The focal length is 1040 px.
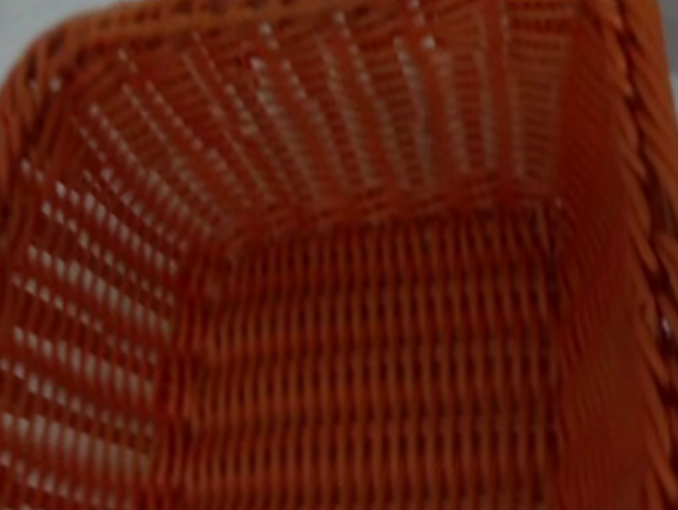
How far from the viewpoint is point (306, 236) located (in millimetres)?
364

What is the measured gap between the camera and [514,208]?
335mm

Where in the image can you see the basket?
(361, 409)

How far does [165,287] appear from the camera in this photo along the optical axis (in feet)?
1.19

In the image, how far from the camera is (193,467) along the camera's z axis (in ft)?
1.11

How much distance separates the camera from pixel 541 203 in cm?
32.9

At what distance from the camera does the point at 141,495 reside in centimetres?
33.3
